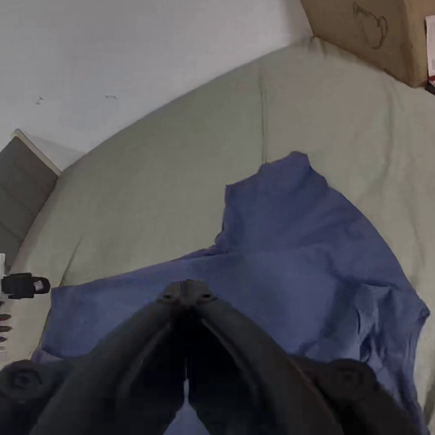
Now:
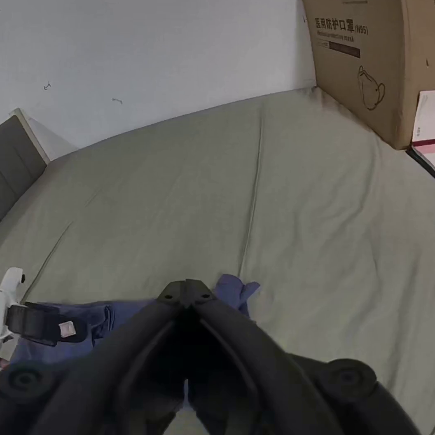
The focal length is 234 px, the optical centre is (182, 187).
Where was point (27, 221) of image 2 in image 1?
[47, 237]
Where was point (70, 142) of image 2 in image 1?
[76, 149]
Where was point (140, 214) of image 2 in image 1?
[150, 210]
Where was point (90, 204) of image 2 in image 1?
[102, 209]
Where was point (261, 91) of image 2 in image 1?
[256, 53]
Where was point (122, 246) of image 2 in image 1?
[137, 247]
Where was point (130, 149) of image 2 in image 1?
[134, 142]
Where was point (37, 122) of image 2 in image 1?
[39, 137]
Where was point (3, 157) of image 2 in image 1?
[13, 180]
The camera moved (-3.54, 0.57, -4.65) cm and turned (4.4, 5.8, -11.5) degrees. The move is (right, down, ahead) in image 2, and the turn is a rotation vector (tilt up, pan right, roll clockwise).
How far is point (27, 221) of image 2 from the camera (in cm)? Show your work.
Match in image 1: (47, 237)
Lens distortion: too large to triangulate
Depth by eye ≈ 74.7 cm
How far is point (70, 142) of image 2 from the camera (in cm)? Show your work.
Match in image 1: (76, 149)
Lens distortion: too large to triangulate
Depth by eye ≈ 121.1 cm
